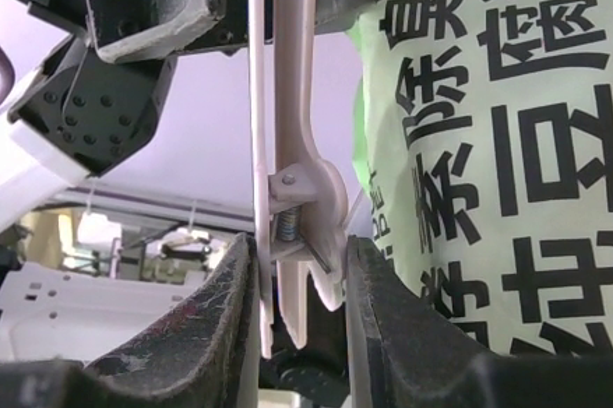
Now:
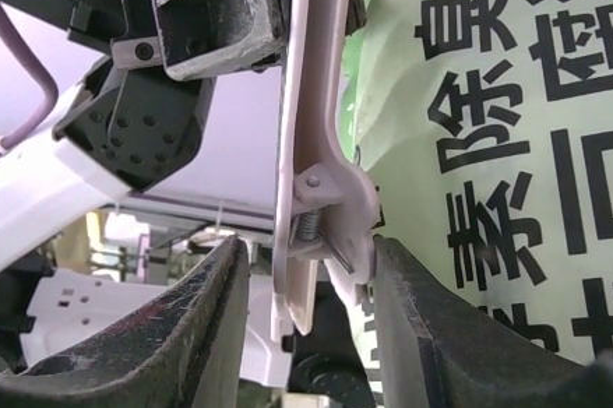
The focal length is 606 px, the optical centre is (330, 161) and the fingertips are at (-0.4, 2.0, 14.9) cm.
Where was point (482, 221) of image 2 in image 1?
[428, 189]
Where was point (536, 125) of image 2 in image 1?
[479, 101]
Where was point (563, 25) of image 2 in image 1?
[509, 17]
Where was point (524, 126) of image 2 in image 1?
[468, 102]
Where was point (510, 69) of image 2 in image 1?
[459, 53]
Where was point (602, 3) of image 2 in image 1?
out of view
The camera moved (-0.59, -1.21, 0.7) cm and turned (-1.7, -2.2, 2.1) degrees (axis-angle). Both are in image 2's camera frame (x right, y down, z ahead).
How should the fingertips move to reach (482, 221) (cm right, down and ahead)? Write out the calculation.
In image 1: (428, 189)
Lens distortion: small
With the camera's turn undone = (428, 189) rotated by (1.7, 2.2, -2.1) degrees = (453, 167)
Parallax in y = 167 - 221 = -54 px
Pixels from centre = 167 - 161 = 6 px
Depth = (focal length * move down - pixels from centre * move ahead) / parallax = (606 * (-1.21) - 6 * 0.7) / (-54) = (-733.26 - 4.2) / (-54) = -737.46 / (-54) = 13.7 cm
Right of the camera = (x - centre x) * depth / focal length = (482 - 330) * 13.7 / 606 = 3.4 cm
Down from the camera = (y - centre y) * depth / focal length = (221 - 161) * 13.7 / 606 = 1.4 cm
Offset = (right, down, depth) - fingertips = (3.4, 1.4, 13.7) - (-0.4, 2.0, 14.9) = (3.8, -0.6, -1.2) cm
Is that point where the fingertips would close? maybe
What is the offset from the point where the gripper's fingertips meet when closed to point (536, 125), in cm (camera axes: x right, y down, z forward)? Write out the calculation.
In image 1: (479, 101)
Lens distortion: small
With the camera's turn undone = (479, 101) rotated by (1.7, 2.2, -2.1) degrees = (502, 76)
Parallax in y = 76 - 125 = -49 px
Pixels from centre = 76 - 161 = -85 px
Depth = (focal length * move down - pixels from centre * move ahead) / parallax = (606 * (-1.21) - (-85) * 0.7) / (-49) = (-733.26 - (-59.5)) / (-49) = -673.76 / (-49) = 13.8 cm
Right of the camera = (x - centre x) * depth / focal length = (536 - 330) * 13.8 / 606 = 4.7 cm
Down from the camera = (y - centre y) * depth / focal length = (125 - 161) * 13.8 / 606 = -0.8 cm
Offset = (right, down, depth) - fingertips = (4.7, -0.8, 13.8) - (-0.4, 2.0, 14.9) = (5.1, -2.8, -1.1) cm
Is that point where the fingertips would close? no
